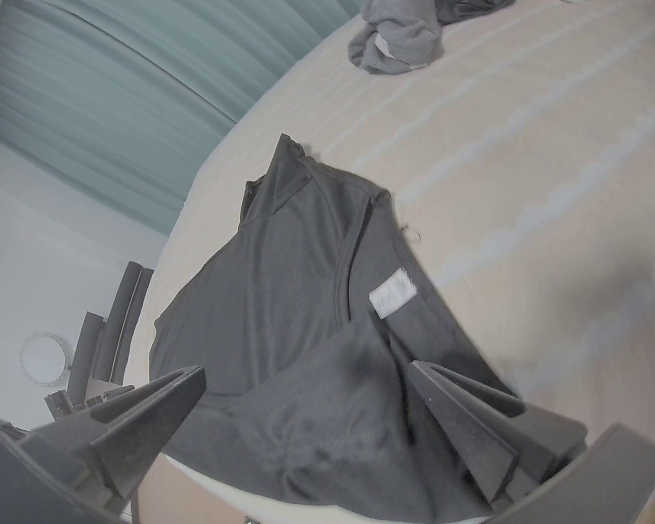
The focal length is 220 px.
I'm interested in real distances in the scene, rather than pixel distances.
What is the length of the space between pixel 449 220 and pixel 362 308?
0.09m

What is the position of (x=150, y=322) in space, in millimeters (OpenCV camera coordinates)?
(-562, 200, 571)

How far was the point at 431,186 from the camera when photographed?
0.553ft

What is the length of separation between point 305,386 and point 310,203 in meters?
0.19

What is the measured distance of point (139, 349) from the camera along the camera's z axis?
56.4 cm

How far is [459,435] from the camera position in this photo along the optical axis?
57 millimetres

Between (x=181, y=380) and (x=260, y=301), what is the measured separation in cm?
17.8

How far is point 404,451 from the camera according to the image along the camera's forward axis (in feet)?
0.33

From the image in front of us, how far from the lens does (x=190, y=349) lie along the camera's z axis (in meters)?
0.32

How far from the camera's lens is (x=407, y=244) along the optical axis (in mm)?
163

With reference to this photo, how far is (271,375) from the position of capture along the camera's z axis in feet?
0.62

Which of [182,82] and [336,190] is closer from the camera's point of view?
[336,190]

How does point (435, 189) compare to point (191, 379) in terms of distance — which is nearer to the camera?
point (191, 379)

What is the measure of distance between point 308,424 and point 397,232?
16.0cm

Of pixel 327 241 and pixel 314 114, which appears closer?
pixel 327 241

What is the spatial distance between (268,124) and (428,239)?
61.5cm

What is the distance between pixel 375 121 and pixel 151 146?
1.83 meters

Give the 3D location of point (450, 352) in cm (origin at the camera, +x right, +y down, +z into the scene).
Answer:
(7.2, 5.2, 11.7)

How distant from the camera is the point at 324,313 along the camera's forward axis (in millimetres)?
185

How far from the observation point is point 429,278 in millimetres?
144

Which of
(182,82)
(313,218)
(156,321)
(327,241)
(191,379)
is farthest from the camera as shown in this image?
(182,82)

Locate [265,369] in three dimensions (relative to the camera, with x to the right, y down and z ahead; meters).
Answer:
(-0.058, 0.104, 0.197)

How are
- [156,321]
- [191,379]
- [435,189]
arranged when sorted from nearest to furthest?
[191,379] → [435,189] → [156,321]
